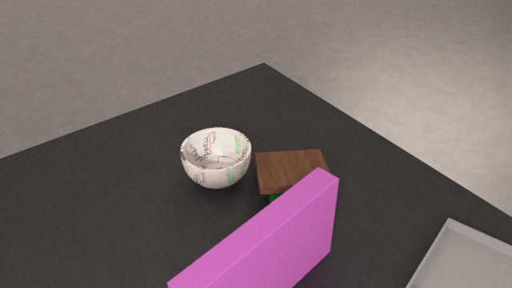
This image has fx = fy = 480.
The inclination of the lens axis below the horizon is 38°.
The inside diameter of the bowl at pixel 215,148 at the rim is 9.2 cm.
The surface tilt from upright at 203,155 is 33°.
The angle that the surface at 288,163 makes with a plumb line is 77°.
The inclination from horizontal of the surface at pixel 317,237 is 90°.
